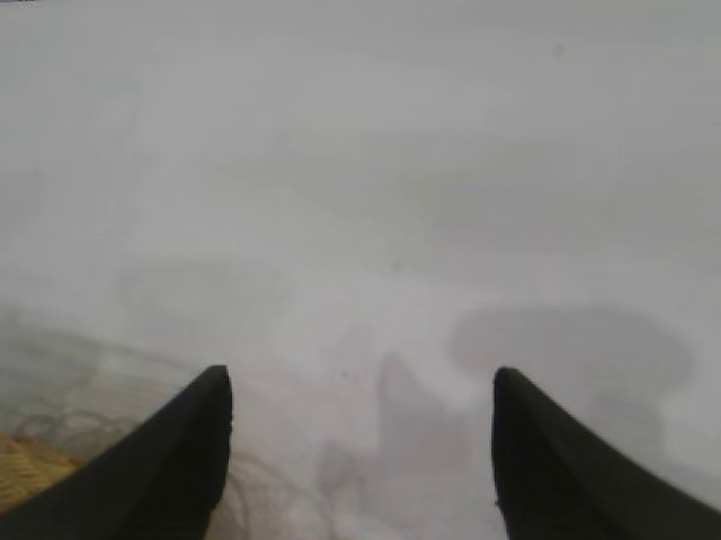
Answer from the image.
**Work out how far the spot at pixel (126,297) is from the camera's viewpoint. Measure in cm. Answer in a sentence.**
The spot at pixel (126,297) lies at roughly 29.6 cm from the camera.

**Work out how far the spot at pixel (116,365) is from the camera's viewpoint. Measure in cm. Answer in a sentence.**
The spot at pixel (116,365) lies at roughly 28.7 cm from the camera.

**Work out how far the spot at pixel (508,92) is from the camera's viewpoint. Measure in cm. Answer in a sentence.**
The spot at pixel (508,92) lies at roughly 27.7 cm from the camera.

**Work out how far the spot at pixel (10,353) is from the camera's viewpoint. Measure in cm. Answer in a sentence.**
The spot at pixel (10,353) lies at roughly 30.7 cm from the camera.

